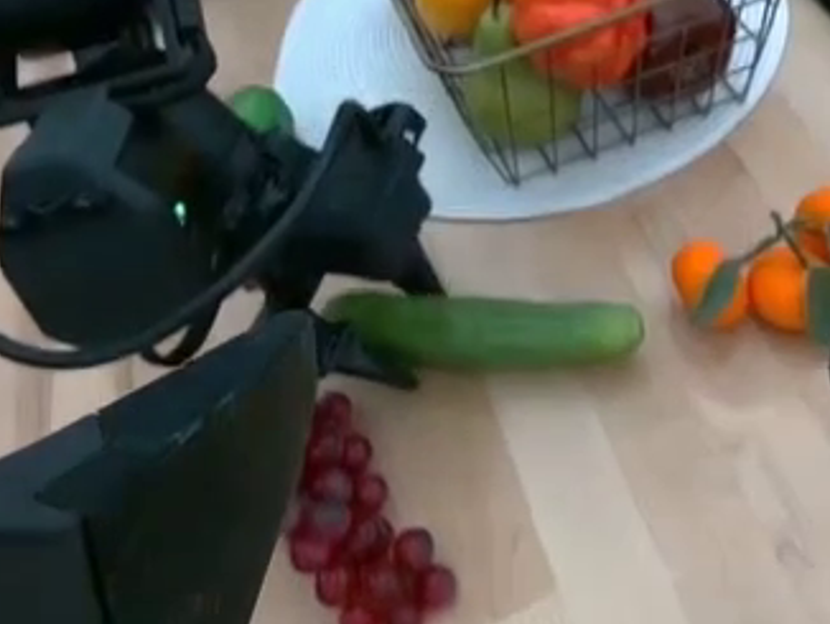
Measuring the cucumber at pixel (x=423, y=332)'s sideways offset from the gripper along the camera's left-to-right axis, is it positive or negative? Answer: negative
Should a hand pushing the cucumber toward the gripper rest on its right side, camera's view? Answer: no
